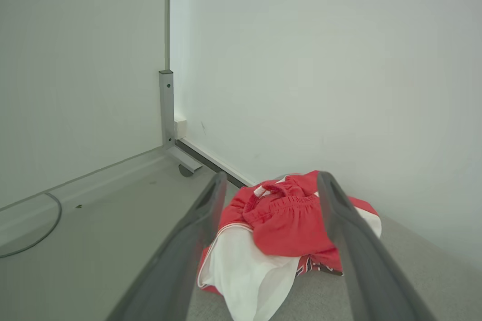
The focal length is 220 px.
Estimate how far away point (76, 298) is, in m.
0.500
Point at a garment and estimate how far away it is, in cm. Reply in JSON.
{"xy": [271, 245], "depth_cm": 27.6}
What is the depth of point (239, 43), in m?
0.650
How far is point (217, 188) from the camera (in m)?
0.095
